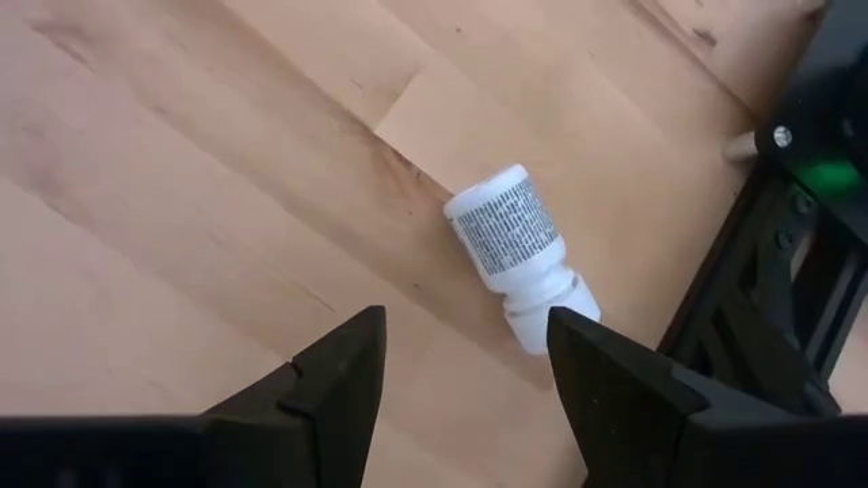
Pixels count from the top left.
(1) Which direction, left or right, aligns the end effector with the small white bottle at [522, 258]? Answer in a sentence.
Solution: The side of the gripper that the small white bottle at [522, 258] is on is the right.
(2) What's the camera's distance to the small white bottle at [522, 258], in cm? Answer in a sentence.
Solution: The image puts the small white bottle at [522, 258] at a depth of 16.1 cm.
